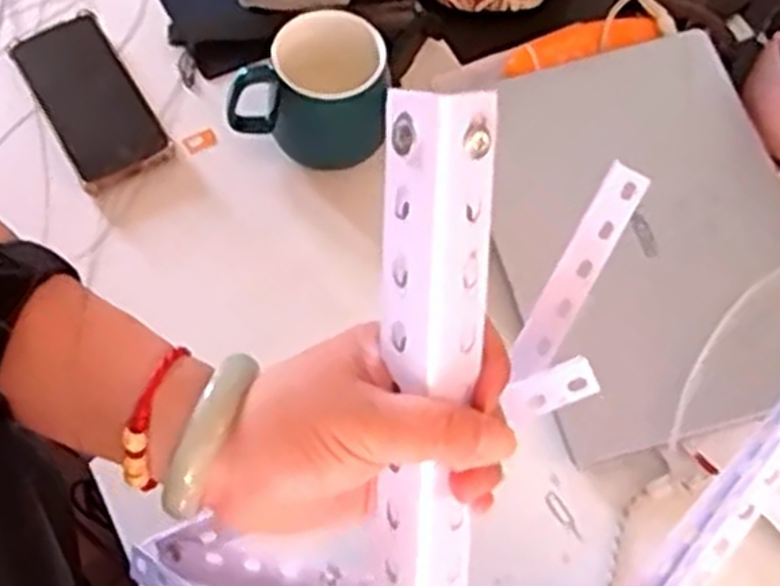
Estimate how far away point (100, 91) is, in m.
0.772
